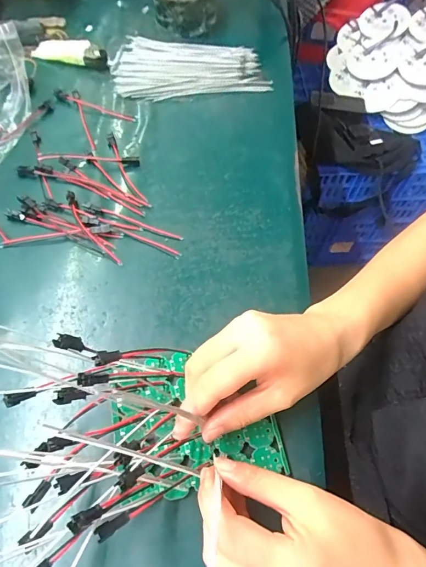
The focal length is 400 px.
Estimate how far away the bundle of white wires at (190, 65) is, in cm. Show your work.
Opposite edges: (110, 65), (271, 80)
True size ≈ 19.7 cm
Size in pixels = sqrt((271 - 110)^2 + (80 - 65)^2) = 162 px
Distance from the camera = focal length * true size / size in pixels = 400 * 19.7 / 162 = 48.6 cm
